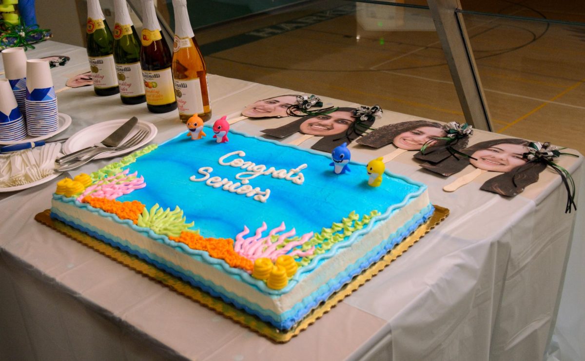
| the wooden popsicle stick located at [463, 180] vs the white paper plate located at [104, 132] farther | the white paper plate |
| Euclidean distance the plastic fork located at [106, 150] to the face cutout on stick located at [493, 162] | 0.9 m |
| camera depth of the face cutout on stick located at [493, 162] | 1.8 m |
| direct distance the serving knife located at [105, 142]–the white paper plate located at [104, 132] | 0.1 m |
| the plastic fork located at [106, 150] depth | 2.0 m |
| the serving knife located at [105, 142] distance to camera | 2.0 m |
